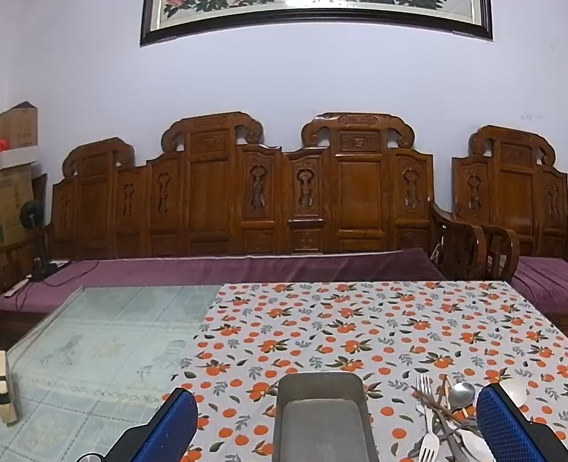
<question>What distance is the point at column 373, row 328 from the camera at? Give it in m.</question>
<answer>0.689 m.</answer>
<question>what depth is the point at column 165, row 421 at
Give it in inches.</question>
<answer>3.5 in.</answer>
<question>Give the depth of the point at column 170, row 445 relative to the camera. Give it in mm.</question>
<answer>87 mm.</answer>
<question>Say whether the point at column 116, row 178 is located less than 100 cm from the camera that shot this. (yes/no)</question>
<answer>No.</answer>
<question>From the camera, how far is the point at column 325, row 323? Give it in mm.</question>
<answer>727 mm.</answer>
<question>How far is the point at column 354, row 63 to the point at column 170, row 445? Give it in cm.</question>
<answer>171.6 cm.</answer>
